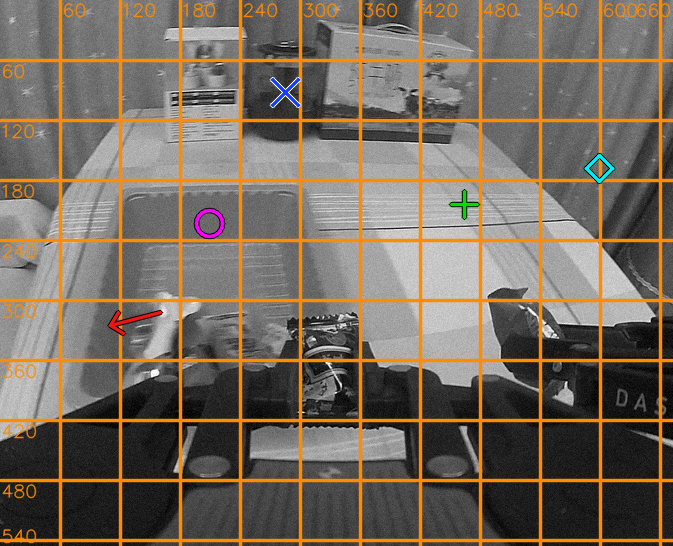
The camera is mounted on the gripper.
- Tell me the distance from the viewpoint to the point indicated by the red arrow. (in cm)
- Close to 30.6 centimeters.
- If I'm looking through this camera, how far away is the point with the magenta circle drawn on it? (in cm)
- It's 44.3 centimeters away.
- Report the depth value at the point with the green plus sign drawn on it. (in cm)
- About 60.4 centimeters.
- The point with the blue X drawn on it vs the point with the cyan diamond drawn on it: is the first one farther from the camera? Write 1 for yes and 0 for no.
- 0
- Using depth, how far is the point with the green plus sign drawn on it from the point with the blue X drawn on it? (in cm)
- Close to 34.5 centimeters.
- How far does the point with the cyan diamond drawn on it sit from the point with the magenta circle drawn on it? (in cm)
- They're about 127.0 centimeters apart.
